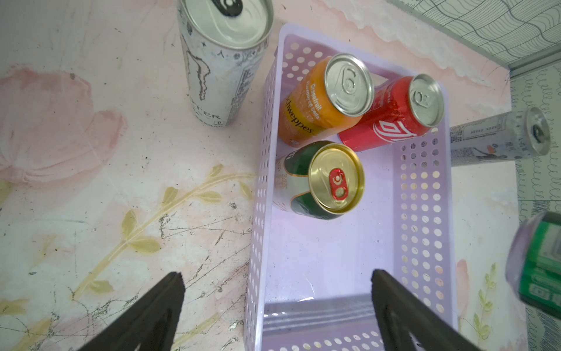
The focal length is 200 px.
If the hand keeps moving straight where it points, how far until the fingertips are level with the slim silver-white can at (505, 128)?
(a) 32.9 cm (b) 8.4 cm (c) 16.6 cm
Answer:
c
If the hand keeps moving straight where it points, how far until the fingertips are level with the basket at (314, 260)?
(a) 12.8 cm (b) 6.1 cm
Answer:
a
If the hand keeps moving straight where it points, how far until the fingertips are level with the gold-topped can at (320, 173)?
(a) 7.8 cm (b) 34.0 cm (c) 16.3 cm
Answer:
a
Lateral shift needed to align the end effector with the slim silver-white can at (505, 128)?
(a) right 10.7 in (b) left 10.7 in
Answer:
a
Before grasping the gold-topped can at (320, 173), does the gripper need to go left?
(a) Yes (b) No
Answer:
b
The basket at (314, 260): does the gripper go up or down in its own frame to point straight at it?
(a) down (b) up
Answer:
a
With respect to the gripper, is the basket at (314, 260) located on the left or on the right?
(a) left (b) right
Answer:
b
